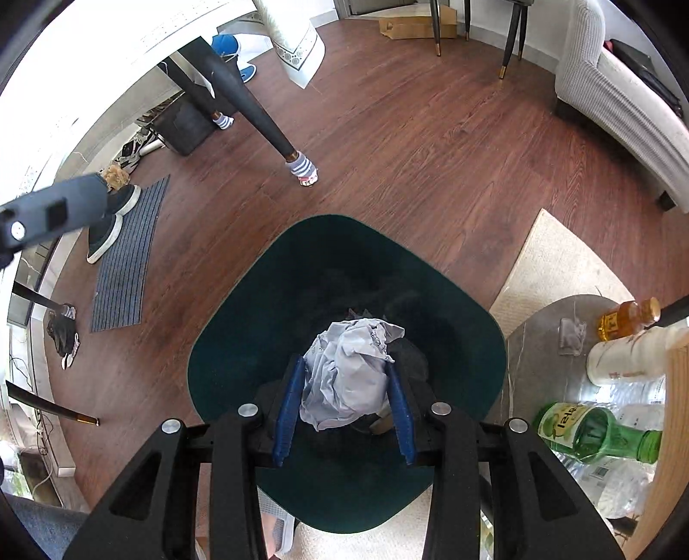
Along the camera's viewing axis, the spot at pixel x=442, y=138 is fifty-eight centimetres out.
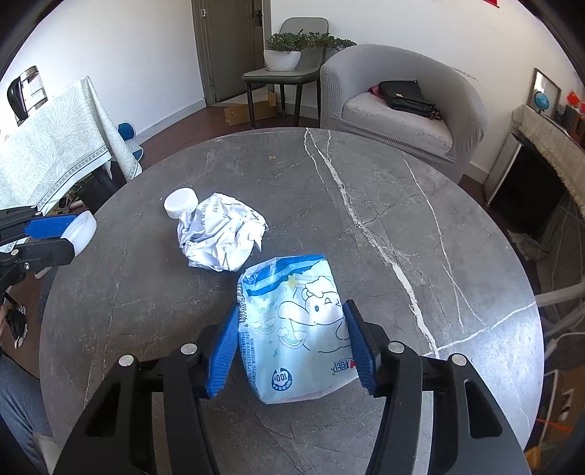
Along the camera's viewing axis, the spot at pixel x=227, y=264 is thirteen centimetres out.
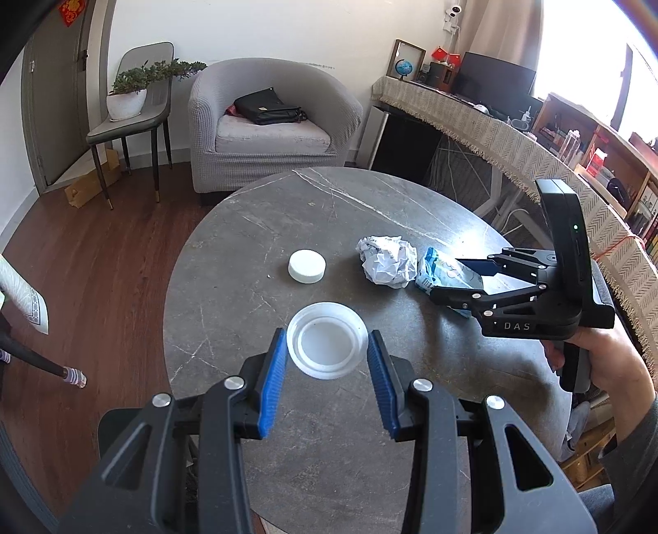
Along the camera's viewing axis, the spot at pixel x=521, y=361 is nineteen centimetres out.
